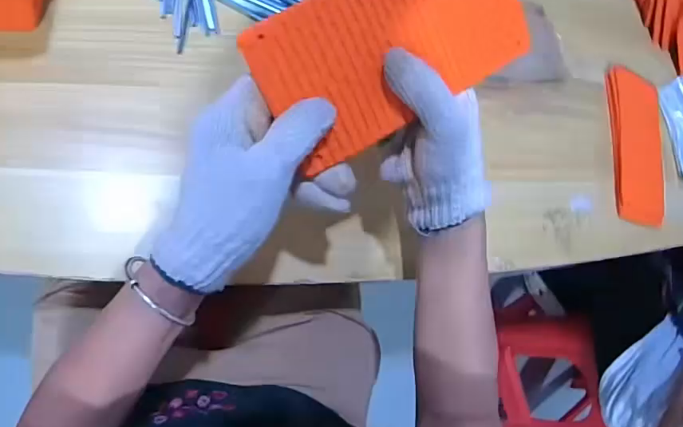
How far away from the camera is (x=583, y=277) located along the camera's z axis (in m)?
0.98

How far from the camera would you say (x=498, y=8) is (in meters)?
0.31

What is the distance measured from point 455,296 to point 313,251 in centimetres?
13.0

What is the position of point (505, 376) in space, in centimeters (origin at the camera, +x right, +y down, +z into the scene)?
(41.5, 40.1, 112.4)

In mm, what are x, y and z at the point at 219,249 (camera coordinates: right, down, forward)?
(-66, 21, 266)

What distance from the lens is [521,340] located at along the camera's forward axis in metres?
1.12

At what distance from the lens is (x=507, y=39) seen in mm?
320

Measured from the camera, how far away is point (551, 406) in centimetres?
122.7

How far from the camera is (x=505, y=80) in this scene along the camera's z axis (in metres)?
0.54

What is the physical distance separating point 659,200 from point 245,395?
0.56m

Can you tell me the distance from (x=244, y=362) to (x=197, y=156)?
11.80 inches

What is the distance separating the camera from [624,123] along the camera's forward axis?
574mm

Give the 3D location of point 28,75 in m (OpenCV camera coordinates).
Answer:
(-0.268, -0.116, 0.352)

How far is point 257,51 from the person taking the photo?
0.873 feet

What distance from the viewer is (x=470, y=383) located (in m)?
0.36
